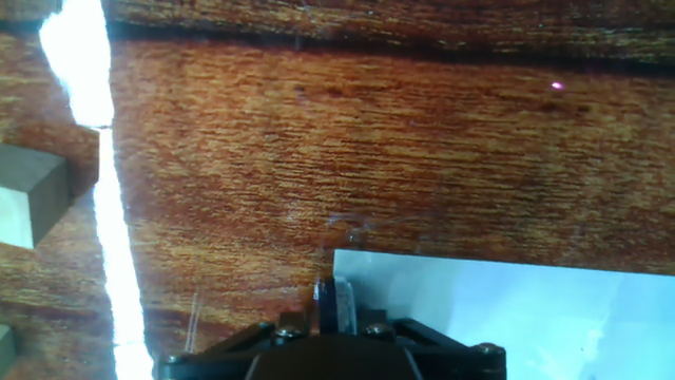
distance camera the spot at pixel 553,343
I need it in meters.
Maybe 0.265 m.
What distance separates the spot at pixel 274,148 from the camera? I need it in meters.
About 0.211 m.
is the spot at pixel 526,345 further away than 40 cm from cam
no
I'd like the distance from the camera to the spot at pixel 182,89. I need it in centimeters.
19.9 cm, roughly.
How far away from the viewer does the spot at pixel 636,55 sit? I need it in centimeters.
The depth is 18.6 cm.
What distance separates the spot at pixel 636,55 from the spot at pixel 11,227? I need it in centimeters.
Approximately 26.3 cm.
